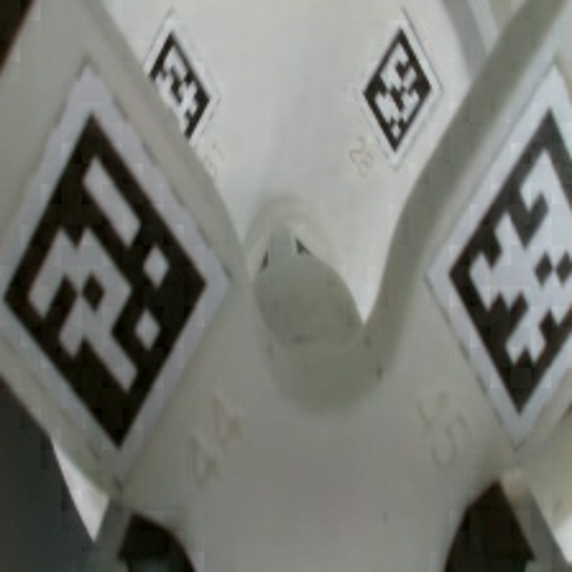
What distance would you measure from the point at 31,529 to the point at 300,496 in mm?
180

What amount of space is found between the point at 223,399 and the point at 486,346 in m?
0.040

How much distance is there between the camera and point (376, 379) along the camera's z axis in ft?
0.208

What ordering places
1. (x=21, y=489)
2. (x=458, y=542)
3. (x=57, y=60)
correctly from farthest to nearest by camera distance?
(x=21, y=489) > (x=458, y=542) > (x=57, y=60)

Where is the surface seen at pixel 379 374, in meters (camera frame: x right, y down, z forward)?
(0.014, 0.008, 0.064)

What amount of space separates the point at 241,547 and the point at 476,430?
39mm

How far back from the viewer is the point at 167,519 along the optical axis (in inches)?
2.52

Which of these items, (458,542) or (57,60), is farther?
(458,542)

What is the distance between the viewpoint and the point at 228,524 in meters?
0.065

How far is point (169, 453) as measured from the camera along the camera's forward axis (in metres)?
0.062

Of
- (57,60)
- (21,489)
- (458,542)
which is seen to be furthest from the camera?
(21,489)

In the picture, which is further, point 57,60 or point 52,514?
point 52,514

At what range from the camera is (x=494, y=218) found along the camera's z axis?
0.188 feet

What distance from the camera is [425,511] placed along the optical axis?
0.223ft

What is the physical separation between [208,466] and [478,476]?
0.145 ft

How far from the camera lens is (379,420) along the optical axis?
6.4 cm

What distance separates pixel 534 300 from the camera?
0.060m

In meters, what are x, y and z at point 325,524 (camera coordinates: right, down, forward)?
(0.006, 0.023, 0.067)

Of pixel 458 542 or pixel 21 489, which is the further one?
pixel 21 489

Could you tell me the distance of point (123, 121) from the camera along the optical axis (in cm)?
5.1

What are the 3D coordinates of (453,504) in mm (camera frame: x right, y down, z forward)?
(27, 21, 68)

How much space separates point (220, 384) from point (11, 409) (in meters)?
0.166
